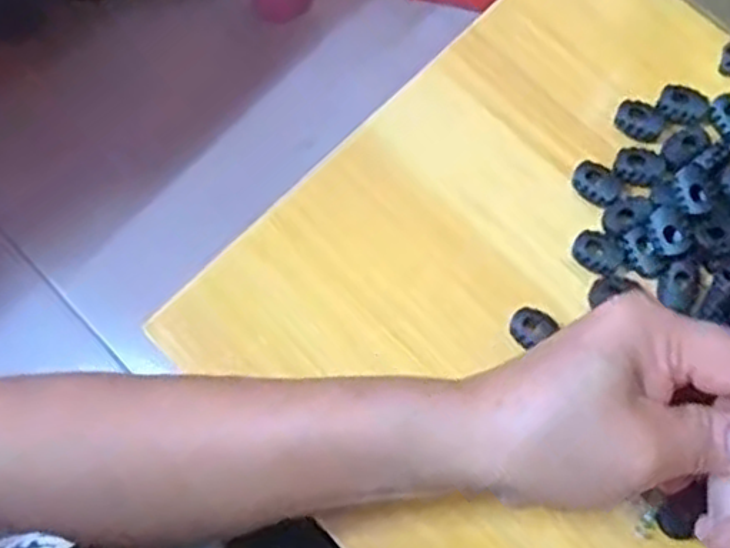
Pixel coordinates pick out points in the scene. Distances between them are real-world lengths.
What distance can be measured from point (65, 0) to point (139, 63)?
10.4 centimetres

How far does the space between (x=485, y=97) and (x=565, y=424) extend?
0.20 meters

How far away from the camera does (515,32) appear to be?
0.44 meters

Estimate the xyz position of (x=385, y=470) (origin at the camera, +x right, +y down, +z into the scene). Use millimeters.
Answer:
(7, 67, 309)

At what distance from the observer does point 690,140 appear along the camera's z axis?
396 mm

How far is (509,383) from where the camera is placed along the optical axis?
300mm

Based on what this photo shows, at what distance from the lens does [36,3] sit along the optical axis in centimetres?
101.8

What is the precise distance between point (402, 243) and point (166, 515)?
0.496 ft

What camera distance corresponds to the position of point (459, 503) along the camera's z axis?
1.200ft

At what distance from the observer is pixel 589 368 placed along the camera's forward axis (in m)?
0.29

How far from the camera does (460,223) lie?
40.0cm

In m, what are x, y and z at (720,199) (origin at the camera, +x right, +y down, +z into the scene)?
(0.153, -0.032, 0.380)

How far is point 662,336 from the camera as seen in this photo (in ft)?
0.94

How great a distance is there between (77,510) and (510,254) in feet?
0.65

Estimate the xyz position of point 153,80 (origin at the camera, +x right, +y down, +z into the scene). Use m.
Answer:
(-0.248, -0.230, 1.099)

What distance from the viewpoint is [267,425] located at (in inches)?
12.27

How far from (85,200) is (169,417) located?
874 millimetres
